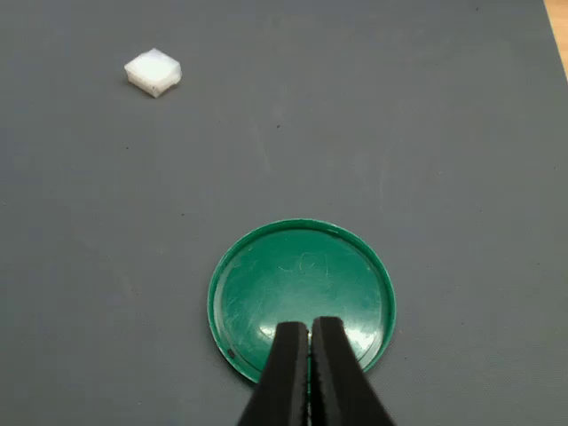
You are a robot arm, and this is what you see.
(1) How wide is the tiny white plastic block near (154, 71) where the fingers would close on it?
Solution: 2.8 cm.
